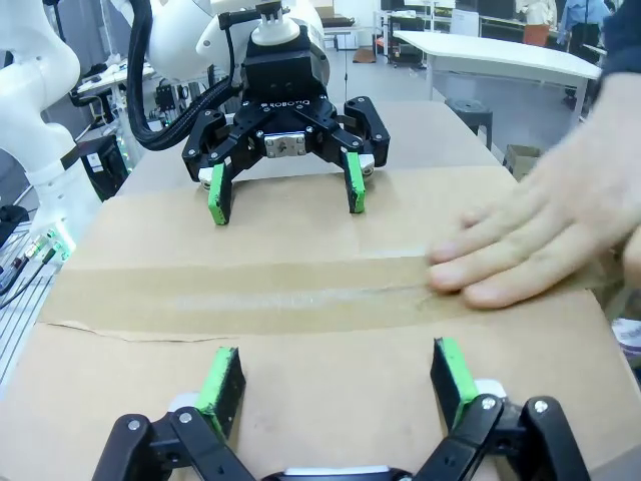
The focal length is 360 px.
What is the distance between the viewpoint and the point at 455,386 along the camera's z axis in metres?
0.106

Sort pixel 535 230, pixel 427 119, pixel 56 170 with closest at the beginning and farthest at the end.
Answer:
pixel 535 230 < pixel 56 170 < pixel 427 119

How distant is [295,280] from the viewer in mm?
199

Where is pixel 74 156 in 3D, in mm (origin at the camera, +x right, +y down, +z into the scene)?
(-440, -165, 525)

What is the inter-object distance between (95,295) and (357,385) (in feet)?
0.534

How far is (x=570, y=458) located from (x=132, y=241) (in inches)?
10.56

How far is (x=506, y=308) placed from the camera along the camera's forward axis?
172 millimetres

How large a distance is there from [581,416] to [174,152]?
2.140ft

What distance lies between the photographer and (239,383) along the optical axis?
138 millimetres

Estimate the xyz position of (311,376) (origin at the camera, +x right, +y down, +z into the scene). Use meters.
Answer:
(-0.004, 0.056, 0.154)

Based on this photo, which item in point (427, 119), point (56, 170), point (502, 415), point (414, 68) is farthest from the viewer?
point (414, 68)

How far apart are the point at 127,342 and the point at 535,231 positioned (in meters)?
0.216

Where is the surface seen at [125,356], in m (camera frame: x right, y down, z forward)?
(-0.095, 0.052, 0.153)

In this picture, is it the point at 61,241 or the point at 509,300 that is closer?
the point at 509,300

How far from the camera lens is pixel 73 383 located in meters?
0.138

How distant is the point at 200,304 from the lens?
7.48 inches

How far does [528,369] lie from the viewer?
0.133 metres

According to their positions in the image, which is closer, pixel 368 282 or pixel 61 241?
pixel 368 282

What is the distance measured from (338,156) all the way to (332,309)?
0.407ft

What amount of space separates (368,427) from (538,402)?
63mm

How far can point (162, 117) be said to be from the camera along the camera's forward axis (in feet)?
6.408

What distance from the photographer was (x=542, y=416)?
8.1 cm

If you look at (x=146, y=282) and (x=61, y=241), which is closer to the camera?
(x=146, y=282)
